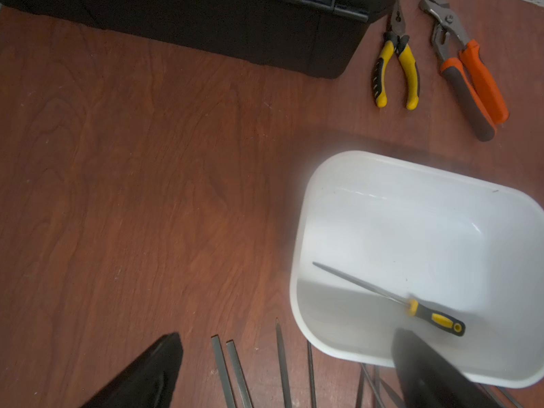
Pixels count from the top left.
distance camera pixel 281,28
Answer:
roughly 22.4cm
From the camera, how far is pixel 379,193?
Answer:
roughly 25.9cm
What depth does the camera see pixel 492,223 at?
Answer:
roughly 24.1cm
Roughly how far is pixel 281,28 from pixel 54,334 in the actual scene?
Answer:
roughly 35.0cm
